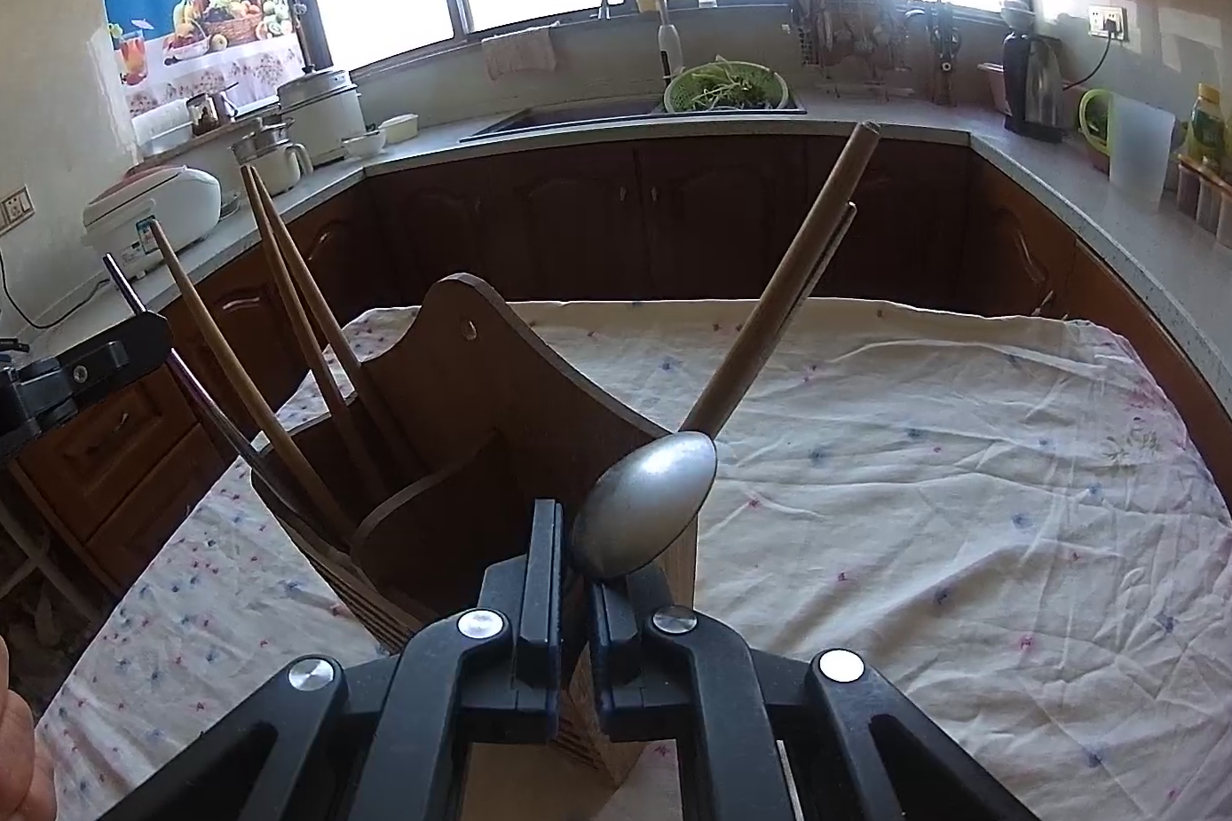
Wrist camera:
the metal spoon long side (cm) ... 3
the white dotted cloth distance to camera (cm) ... 27
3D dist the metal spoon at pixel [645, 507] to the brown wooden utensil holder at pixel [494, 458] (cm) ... 9
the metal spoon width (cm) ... 2
